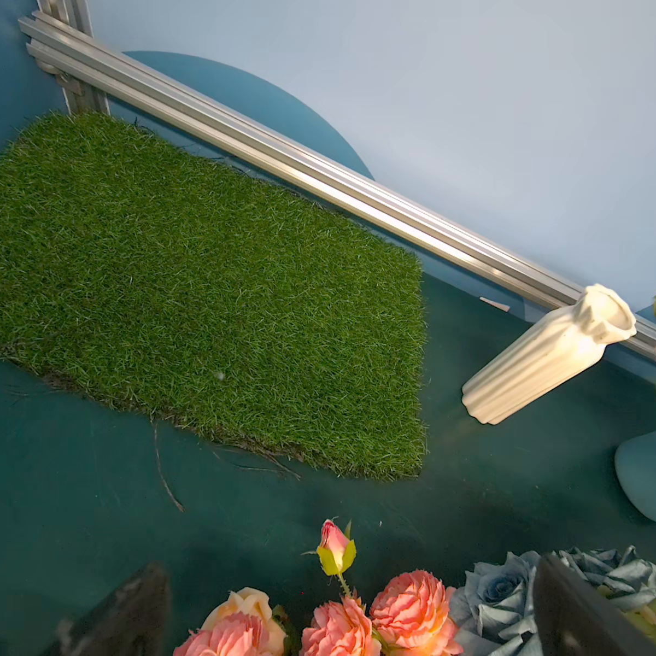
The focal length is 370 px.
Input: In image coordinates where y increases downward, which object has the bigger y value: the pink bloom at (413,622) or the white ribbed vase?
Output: the pink bloom
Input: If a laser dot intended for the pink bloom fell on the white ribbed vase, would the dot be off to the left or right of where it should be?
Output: right
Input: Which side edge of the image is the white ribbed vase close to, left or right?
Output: right
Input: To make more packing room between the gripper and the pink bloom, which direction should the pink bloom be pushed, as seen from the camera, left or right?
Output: right
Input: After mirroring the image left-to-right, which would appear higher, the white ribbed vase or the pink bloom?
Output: the white ribbed vase
